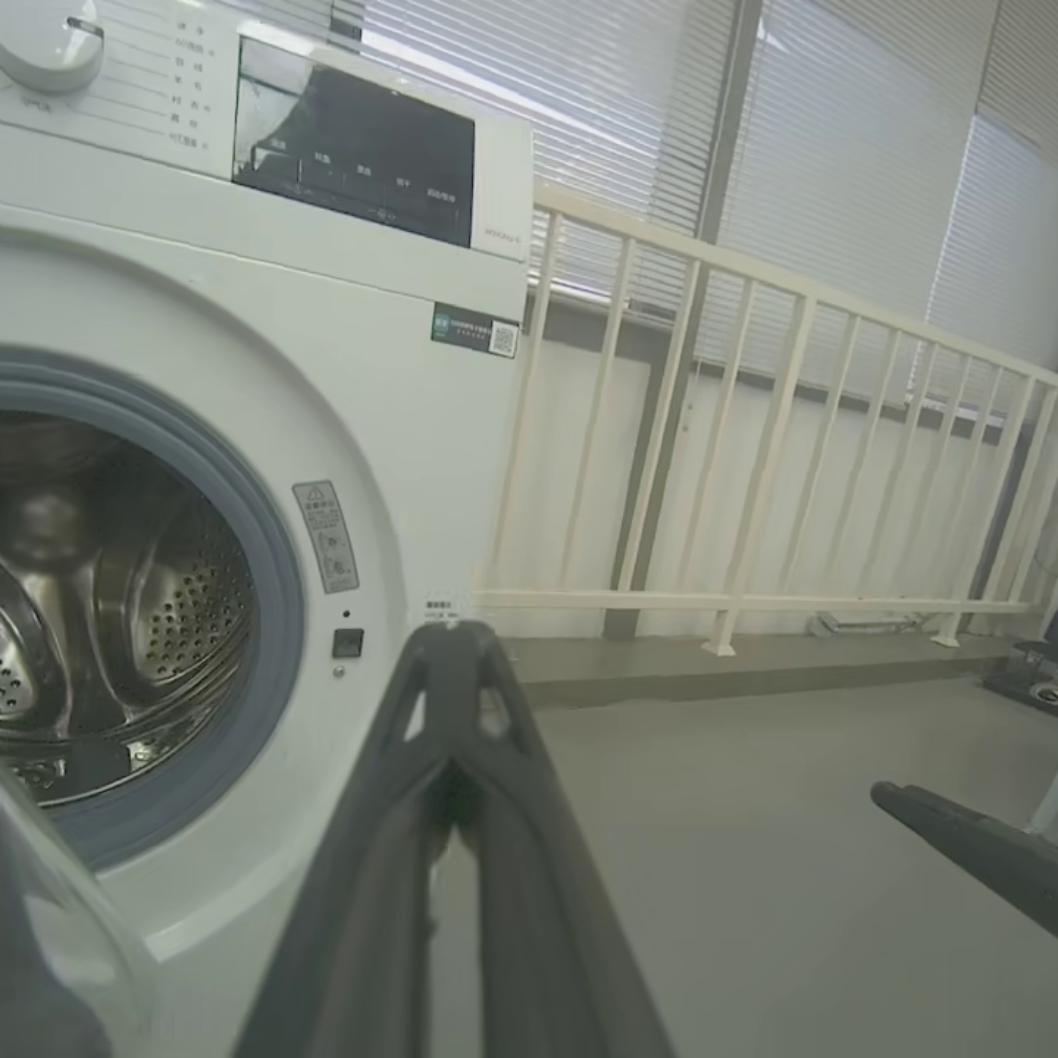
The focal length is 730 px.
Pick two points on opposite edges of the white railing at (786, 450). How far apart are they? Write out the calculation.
Real size ≈ 84.1 cm
Edges: (755, 618), (819, 283)
Apparent size = √((819 - 755)² + (618 - 283)²) = 341 px
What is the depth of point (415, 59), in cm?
135.2
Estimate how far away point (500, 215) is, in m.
0.485
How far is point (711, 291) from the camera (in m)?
1.666
